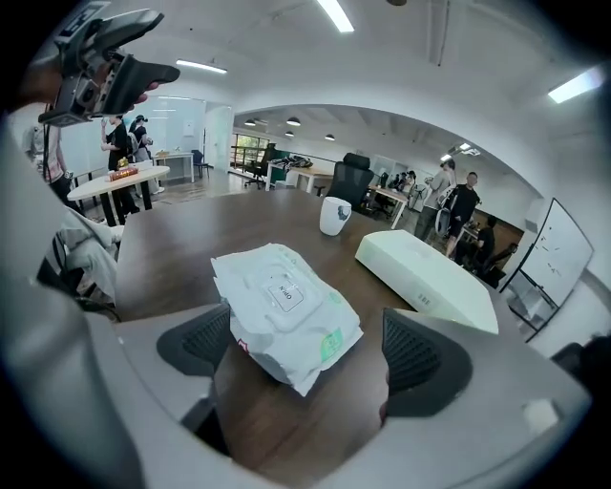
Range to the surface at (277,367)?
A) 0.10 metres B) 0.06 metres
A
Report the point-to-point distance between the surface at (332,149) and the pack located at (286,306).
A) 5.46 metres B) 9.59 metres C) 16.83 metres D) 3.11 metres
A
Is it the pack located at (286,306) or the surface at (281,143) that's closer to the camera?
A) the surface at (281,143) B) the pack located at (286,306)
B
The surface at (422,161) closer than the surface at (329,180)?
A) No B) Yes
A
